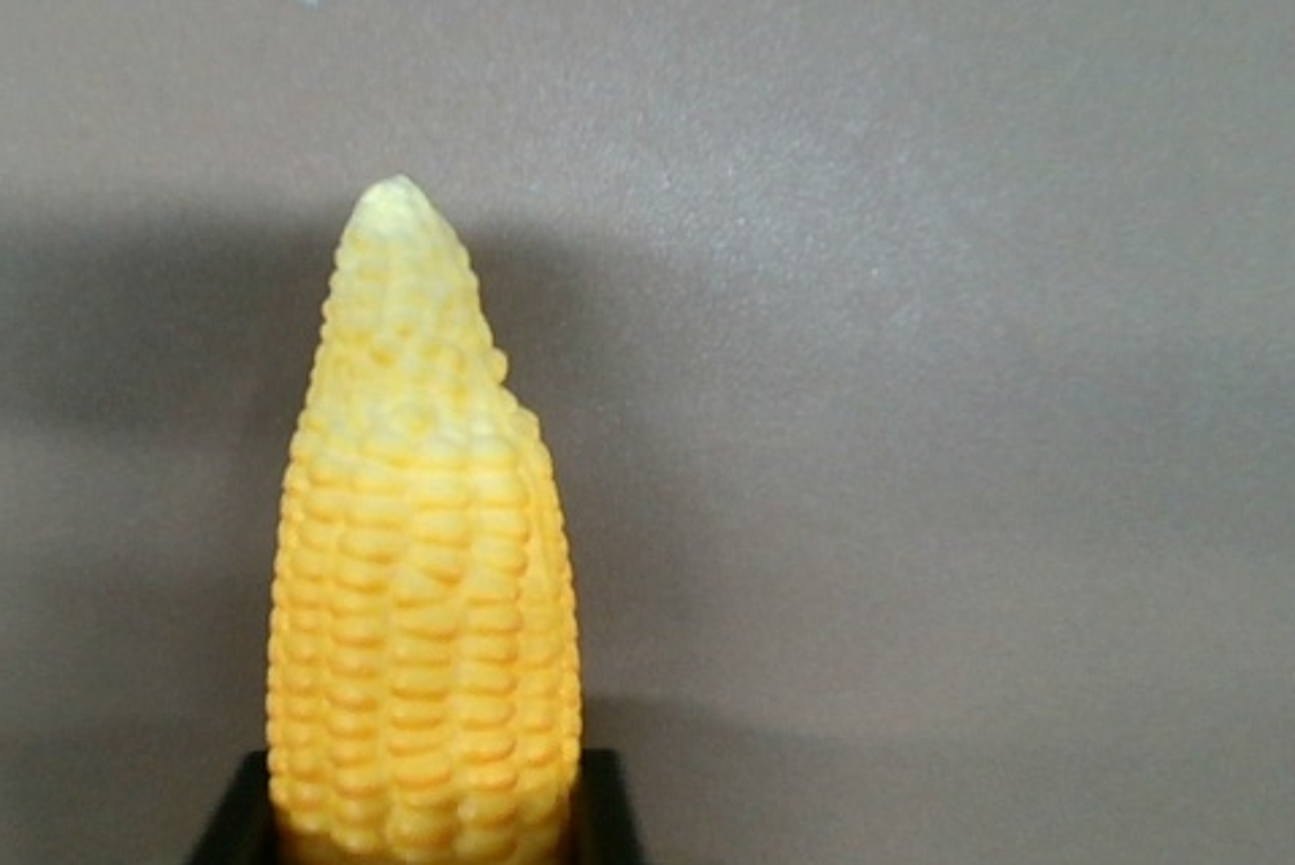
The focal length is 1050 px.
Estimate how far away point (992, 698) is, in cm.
16.3
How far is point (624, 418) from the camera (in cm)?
15.6
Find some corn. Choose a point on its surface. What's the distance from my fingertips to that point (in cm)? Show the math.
Where the fingertips would meet: pixel (433, 798), depth ≈ 16.4 cm
Corn: pixel (421, 654), depth ≈ 12.7 cm
Ahead = object depth − fingertip depth = 12.7 − 16.4 = -3.7 cm
Right of the fingertips ≈ 0.1 cm
Down from the fingertips ≈ -3.1 cm
Total distance = √(ahead² + right² + down²) = √((-3.7)² + 0.1² + (-3.1)²) = 4.8 cm
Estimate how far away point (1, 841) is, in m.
0.165
